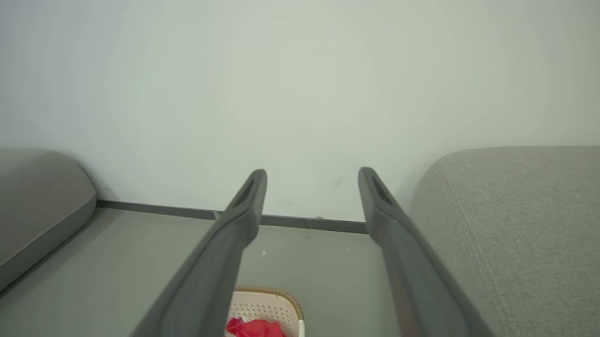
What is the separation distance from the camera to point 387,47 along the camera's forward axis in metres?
0.430

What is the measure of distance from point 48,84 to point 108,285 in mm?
671

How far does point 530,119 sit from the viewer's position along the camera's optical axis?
0.424m

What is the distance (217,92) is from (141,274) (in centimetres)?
60.0

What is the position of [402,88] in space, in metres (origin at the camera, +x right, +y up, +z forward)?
(0.203, 0.154, 0.461)

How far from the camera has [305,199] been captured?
69.7cm

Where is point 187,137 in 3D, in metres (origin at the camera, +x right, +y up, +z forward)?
(-0.336, 0.083, 0.682)

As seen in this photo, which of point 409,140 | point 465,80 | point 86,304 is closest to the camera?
point 465,80

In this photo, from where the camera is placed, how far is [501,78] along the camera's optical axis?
405 millimetres

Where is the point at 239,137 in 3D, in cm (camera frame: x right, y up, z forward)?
(-16.9, 7.7, 63.6)

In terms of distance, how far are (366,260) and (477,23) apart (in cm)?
57.5

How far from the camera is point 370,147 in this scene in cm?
54.9

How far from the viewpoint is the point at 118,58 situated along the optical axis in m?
0.595

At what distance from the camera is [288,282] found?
0.611 metres

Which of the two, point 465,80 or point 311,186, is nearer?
point 465,80

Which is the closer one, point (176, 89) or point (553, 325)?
point (553, 325)

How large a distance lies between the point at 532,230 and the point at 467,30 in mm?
332

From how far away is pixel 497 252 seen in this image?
0.249m

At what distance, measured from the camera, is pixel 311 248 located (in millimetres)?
695

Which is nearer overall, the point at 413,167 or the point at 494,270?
the point at 494,270

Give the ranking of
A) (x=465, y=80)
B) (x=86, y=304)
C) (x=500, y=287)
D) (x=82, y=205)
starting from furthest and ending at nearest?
(x=82, y=205) > (x=86, y=304) > (x=465, y=80) > (x=500, y=287)

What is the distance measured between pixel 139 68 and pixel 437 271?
0.762 meters

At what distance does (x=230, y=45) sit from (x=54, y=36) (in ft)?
1.812
